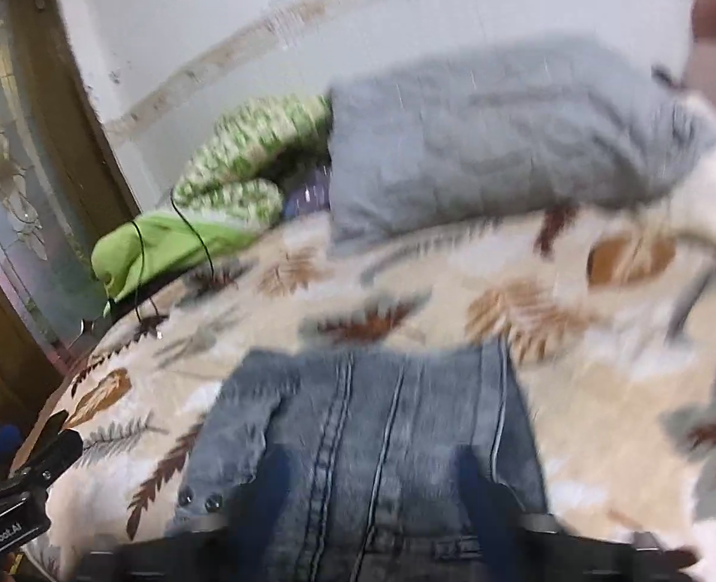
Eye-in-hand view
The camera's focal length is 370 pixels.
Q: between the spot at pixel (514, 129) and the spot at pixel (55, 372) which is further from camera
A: the spot at pixel (55, 372)
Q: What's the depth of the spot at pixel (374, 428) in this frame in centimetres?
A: 21.1 centimeters
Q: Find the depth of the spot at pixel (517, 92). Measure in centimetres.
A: 48.5 centimeters
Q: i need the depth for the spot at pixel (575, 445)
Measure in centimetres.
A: 18.7 centimeters
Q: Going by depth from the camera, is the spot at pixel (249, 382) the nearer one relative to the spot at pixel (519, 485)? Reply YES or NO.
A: NO
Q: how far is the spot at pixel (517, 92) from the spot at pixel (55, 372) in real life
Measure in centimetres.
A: 128.2 centimeters
